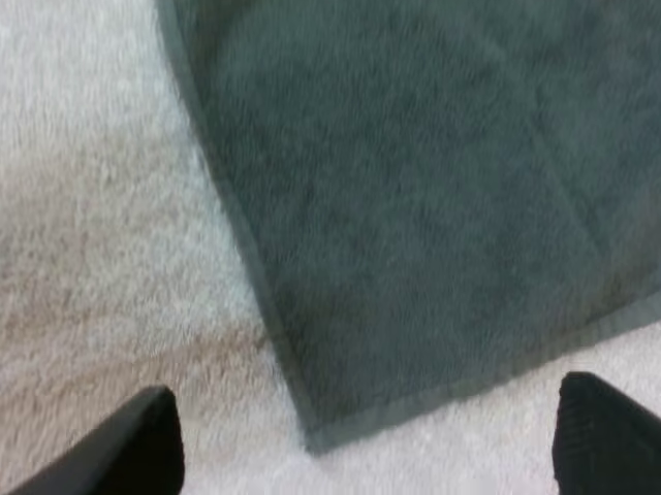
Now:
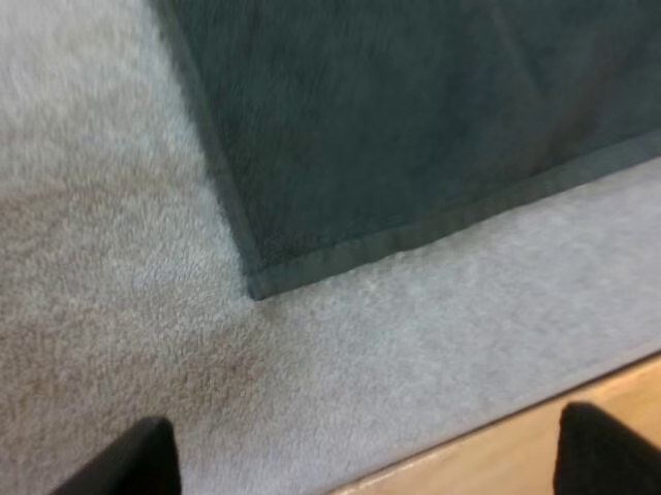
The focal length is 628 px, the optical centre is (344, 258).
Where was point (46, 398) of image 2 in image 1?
out of view
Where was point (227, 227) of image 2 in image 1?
[285, 385]
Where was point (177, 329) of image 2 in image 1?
[238, 488]
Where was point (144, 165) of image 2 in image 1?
[207, 333]
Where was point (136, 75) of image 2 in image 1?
[200, 249]
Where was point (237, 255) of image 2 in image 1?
[294, 412]
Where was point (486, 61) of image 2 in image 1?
[537, 209]
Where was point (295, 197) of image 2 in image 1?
[350, 354]
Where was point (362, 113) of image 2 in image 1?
[412, 269]
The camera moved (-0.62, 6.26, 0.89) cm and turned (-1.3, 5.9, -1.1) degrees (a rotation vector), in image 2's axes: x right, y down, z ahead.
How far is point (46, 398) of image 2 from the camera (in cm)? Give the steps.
In image 1: out of view, so can't triangulate
Estimated depth ≈ 25.2 cm
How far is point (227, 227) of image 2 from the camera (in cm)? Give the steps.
In image 1: (285, 385)
Lens distortion: small
With the camera's turn undone = (285, 385) rotated by (1.3, -5.9, 1.1) degrees = (217, 370)
Shift in y = 370 - 227 = 143 px
Pixels from centre = 370 - 258 = 112 px
Depth = (focal length · move down - pixels from centre · move ahead) / shift = (628 · 6.26 - 112 · 0.89) / 143 = (3931.28 - 99.68) / 143 = 3831.6 / 143 = 26.8 cm
